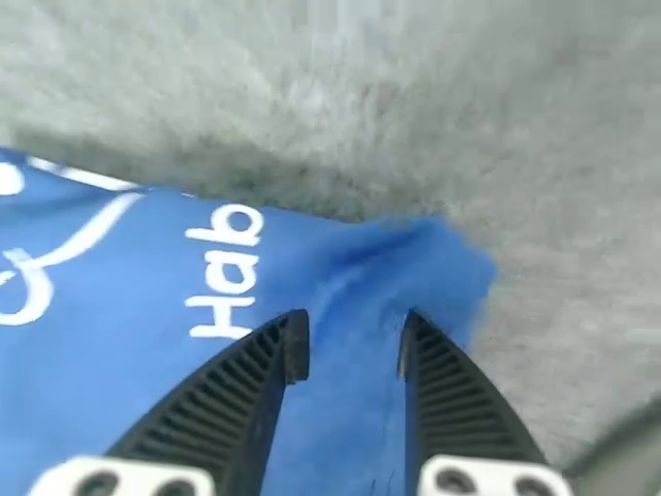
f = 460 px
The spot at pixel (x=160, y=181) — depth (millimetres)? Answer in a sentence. Its depth is about 163 mm.
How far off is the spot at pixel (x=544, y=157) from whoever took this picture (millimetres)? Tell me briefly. Maybe 162 mm.
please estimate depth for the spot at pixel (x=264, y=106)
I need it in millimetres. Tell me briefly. About 154 mm from the camera.
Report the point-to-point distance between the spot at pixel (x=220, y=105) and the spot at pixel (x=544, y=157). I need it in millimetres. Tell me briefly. Around 112 mm, point to point.
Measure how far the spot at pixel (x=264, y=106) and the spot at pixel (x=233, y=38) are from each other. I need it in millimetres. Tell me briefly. Around 22 mm.
